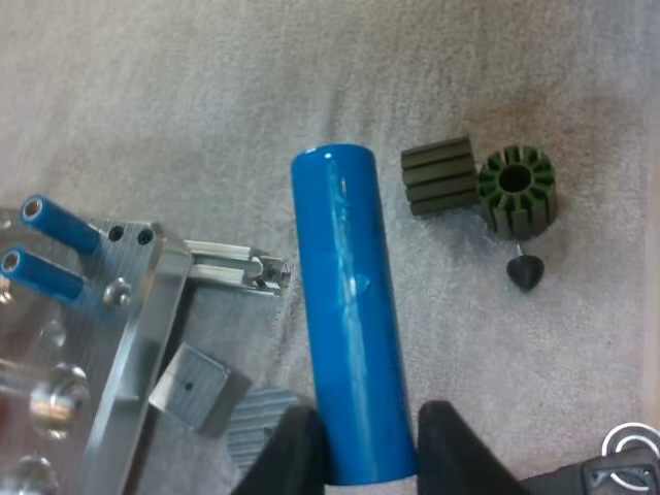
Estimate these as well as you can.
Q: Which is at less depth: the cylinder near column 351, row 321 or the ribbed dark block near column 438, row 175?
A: The cylinder sits closer.
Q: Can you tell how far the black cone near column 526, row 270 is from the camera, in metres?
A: Roughly 0.340m from the viewpoint.
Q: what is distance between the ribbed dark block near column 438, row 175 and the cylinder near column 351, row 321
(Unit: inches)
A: Straight line: 10.6in.
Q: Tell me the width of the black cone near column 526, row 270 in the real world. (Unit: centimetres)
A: I'd put it at 1.9cm.
